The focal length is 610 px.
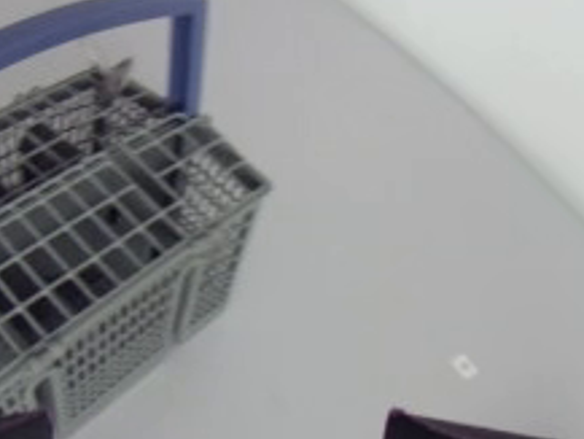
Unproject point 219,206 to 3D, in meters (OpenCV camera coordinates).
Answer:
(-0.037, -0.007, 0.312)

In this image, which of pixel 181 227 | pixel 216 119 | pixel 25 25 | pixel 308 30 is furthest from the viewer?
pixel 308 30

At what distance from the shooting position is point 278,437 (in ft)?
1.190

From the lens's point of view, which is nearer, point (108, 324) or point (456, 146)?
point (108, 324)

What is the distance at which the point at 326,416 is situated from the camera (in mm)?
381

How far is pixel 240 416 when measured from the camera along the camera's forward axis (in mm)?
366

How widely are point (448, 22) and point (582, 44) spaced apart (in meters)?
0.176

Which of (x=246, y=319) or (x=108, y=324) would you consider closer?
(x=108, y=324)

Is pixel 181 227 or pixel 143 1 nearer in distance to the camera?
pixel 143 1

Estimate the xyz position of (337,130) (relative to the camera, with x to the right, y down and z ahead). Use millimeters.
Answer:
(45, -86, 591)

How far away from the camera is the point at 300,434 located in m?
0.368

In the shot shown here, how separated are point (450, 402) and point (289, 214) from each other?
0.195 meters

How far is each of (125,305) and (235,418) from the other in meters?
0.125

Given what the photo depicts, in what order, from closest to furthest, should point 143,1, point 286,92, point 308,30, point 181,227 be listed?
point 143,1, point 181,227, point 286,92, point 308,30

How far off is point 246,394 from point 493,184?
0.356m

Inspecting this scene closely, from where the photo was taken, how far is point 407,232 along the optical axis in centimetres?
51.9

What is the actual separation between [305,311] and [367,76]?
0.340 metres

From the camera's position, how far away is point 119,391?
34.6cm

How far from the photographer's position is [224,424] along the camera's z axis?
359mm

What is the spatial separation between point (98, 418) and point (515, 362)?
1.031 feet

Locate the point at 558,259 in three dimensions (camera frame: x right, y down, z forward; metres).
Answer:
(0.258, 0.035, 0.551)

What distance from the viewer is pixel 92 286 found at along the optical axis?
264 mm

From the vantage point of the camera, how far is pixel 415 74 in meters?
0.713
